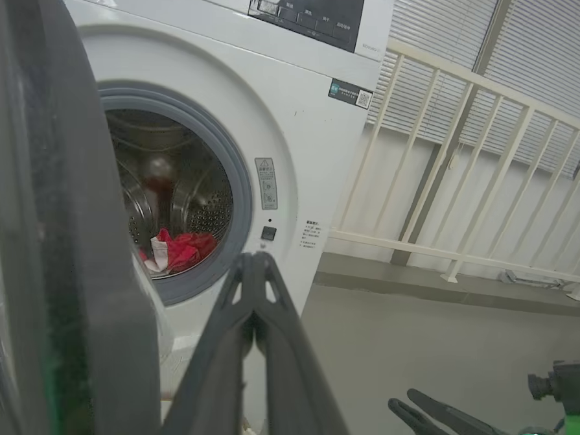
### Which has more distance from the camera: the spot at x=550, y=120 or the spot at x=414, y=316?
the spot at x=550, y=120

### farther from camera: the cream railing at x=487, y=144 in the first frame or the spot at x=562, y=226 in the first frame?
the spot at x=562, y=226 in the first frame

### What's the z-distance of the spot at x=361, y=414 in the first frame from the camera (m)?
0.80 m

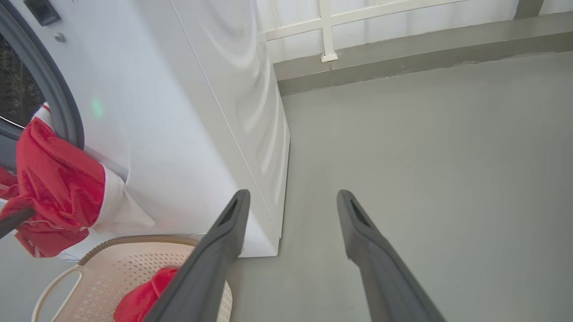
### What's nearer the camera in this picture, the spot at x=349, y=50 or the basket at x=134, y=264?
the basket at x=134, y=264

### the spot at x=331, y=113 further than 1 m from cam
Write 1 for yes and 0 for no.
0

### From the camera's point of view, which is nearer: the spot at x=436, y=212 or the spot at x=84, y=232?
the spot at x=84, y=232

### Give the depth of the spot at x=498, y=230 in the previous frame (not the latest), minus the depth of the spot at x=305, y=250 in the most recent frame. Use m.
1.39 m

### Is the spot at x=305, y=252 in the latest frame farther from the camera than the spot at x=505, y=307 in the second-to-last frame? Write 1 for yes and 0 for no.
0

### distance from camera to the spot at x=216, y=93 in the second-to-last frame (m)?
0.41 m

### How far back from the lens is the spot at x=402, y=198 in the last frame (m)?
0.48 m

